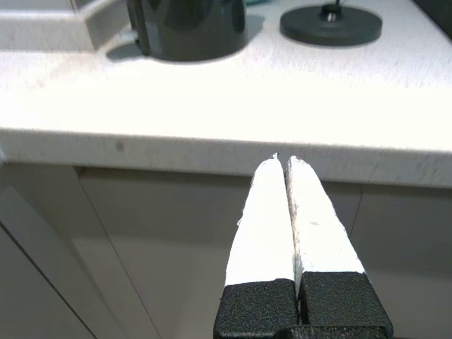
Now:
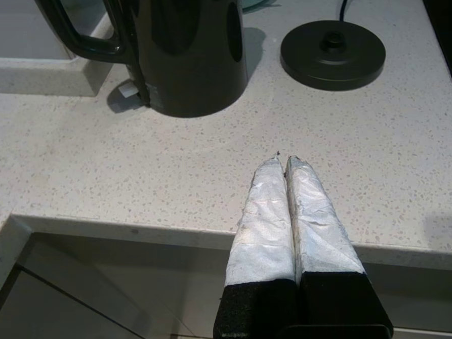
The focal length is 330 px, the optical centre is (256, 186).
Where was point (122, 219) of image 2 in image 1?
[106, 129]
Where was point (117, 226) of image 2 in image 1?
[100, 137]
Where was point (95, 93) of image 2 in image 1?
[95, 48]
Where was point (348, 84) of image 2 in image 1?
[348, 40]
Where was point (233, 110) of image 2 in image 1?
[232, 59]
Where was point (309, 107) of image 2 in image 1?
[309, 57]
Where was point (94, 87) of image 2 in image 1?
[95, 42]
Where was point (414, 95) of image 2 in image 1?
[414, 50]
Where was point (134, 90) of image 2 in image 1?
[134, 35]
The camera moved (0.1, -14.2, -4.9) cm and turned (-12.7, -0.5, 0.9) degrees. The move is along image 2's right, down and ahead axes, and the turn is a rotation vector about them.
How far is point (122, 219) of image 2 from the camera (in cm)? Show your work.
Same point in image 1: (106, 129)
Lens distortion: small
Corrected for the turn = (106, 129) rotated by (12.7, 0.5, -0.9) degrees = (98, 52)
Parallax in y = 52 - 219 = -167 px
Pixels from centre = 52 - 186 = -134 px
Depth = (focal length * move down - pixels from centre * move ahead) / parallax = (330 * (-14.2) - (-134) * (-4.9)) / (-167) = (-4686 - 656.6) / (-167) = -5342.6 / (-167) = 32.0 cm
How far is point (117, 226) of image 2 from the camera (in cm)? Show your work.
Same point in image 1: (100, 137)
Lens distortion: small
Corrected for the turn = (100, 137) rotated by (12.7, 0.5, -0.9) degrees = (93, 61)
Parallax in y = 61 - 226 = -165 px
Pixels from centre = 61 - 186 = -125 px
Depth = (focal length * move down - pixels from centre * move ahead) / parallax = (330 * (-14.2) - (-125) * (-4.9)) / (-165) = (-4686 - 612.5) / (-165) = -5298.5 / (-165) = 32.1 cm
